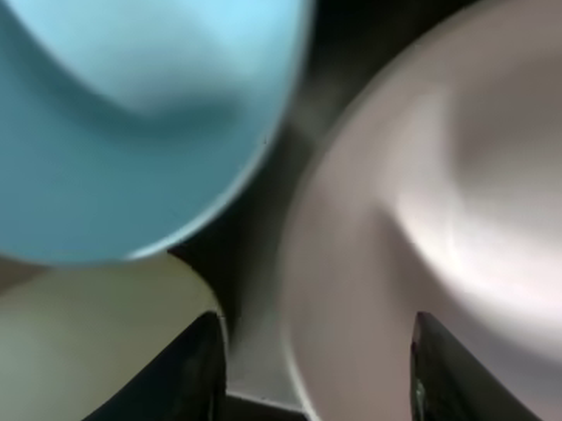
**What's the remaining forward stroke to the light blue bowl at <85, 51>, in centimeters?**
roughly 6.6 cm

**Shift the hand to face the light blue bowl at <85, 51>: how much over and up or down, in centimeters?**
left: 6.2 cm, then up: 4.4 cm

